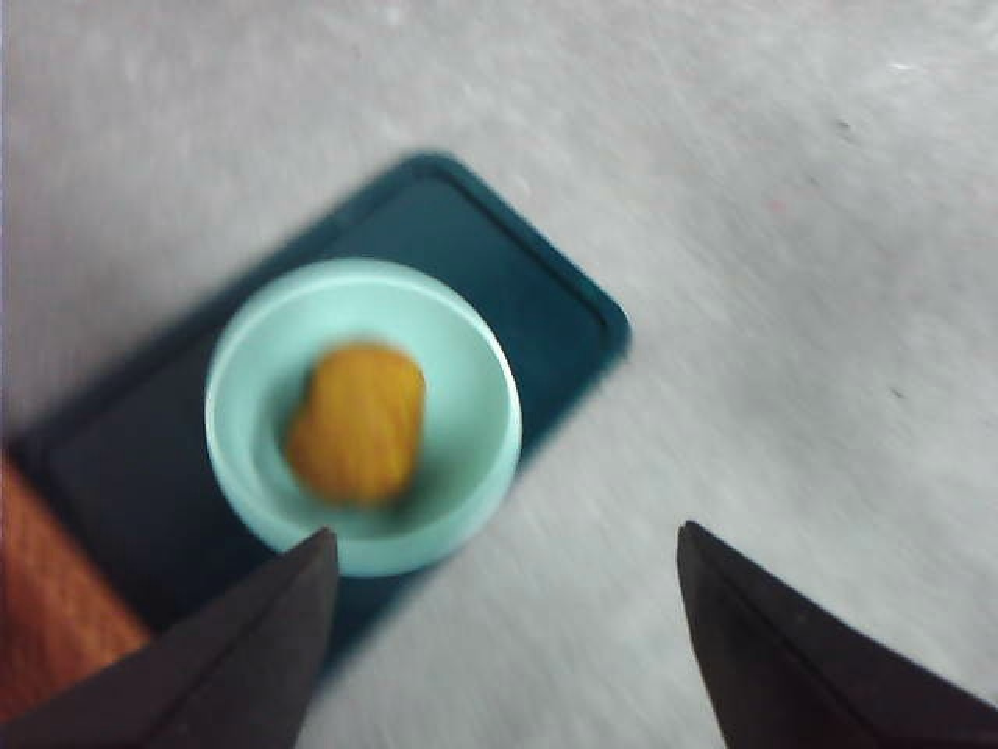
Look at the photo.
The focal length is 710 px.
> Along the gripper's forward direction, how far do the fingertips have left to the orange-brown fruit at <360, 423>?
16.5 cm
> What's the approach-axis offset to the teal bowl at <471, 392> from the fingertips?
18.9 cm
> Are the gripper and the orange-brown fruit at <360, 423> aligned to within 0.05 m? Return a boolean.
false
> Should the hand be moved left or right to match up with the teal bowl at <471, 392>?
left
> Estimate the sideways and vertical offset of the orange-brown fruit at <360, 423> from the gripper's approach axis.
left: 6.4 cm, down: 5.2 cm
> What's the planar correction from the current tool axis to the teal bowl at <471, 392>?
left: 1.9 cm, down: 4.7 cm
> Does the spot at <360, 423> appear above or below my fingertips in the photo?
above
